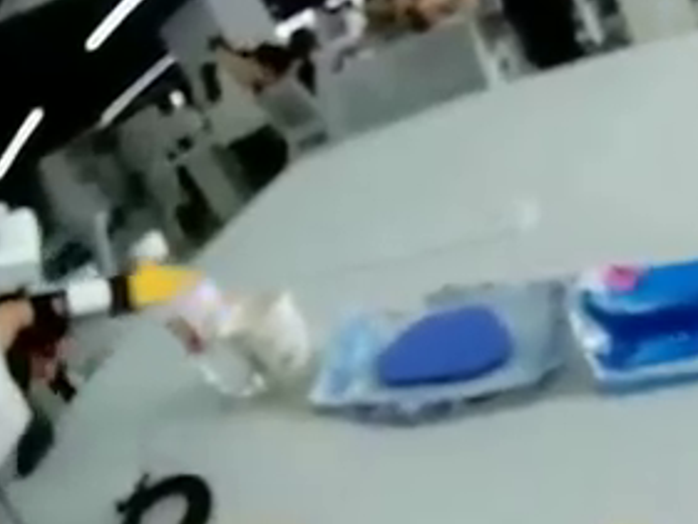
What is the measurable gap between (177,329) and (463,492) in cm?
29.6

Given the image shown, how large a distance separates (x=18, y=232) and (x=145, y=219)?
4.88m

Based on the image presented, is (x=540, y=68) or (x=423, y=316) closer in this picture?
(x=423, y=316)

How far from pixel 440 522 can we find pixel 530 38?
278.0cm

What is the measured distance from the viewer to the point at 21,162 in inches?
169.01

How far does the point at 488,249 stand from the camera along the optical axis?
48.2 cm

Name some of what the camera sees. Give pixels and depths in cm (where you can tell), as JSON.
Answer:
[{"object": "black coiled cord", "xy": [165, 520]}, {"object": "clear packet", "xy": [445, 351]}, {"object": "blue packet", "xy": [684, 316], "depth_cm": 26.6}]

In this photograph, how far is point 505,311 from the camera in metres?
0.37

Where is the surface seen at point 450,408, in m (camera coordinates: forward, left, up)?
(0.334, -0.066, -0.097)

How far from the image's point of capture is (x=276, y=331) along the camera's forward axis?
0.43 m

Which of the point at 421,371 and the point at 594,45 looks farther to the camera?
the point at 594,45

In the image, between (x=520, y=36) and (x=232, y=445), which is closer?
(x=232, y=445)

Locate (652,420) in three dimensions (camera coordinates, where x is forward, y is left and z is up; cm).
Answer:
(24.0, -16.1, -8.5)

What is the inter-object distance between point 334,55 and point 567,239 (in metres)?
3.23

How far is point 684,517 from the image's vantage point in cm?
18.5

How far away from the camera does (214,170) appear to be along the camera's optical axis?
4302 mm

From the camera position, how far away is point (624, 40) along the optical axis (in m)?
2.59

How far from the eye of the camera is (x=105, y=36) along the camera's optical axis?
13.945 feet
